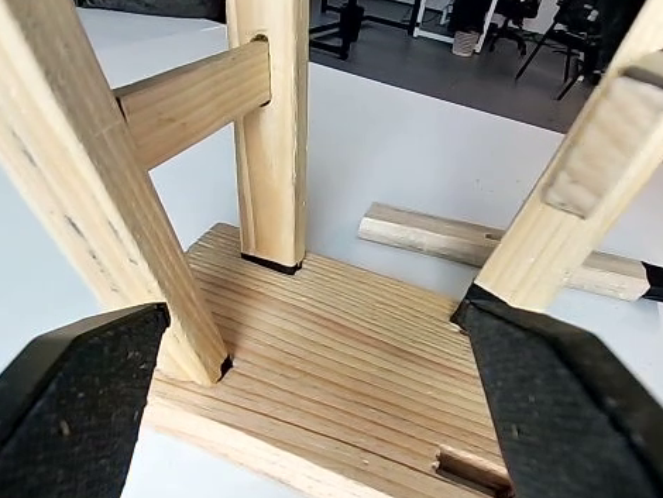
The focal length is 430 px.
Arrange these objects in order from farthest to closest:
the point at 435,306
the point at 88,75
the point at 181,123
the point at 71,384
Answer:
1. the point at 435,306
2. the point at 181,123
3. the point at 88,75
4. the point at 71,384

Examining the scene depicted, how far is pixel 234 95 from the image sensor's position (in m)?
0.176

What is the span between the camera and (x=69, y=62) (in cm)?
10.1

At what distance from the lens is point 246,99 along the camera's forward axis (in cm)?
18.4

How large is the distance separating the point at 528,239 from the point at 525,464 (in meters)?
0.147

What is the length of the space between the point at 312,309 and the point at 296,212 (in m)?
0.055

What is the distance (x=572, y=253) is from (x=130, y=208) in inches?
6.97

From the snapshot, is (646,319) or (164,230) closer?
(164,230)

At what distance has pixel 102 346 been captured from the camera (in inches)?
2.73

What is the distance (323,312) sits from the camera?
23.7 cm

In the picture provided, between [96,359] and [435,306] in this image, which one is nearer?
[96,359]

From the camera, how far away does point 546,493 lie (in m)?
0.066

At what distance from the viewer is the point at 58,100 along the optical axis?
0.323 ft

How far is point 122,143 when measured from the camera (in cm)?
11.9

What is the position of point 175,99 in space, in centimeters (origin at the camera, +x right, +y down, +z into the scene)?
(-5.3, -5.0, 14.6)

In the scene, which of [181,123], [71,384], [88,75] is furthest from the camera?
[181,123]

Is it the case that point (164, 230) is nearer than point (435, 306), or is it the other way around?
point (164, 230)

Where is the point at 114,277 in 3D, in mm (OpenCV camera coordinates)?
(-72, 9, 138)

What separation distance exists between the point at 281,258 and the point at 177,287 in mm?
102

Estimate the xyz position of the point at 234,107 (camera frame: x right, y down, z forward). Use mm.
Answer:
(-40, -57, 178)

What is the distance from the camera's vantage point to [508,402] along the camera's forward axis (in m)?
0.080

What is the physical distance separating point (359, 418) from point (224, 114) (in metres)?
0.140

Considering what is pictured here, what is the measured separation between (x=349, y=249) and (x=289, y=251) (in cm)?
8.8
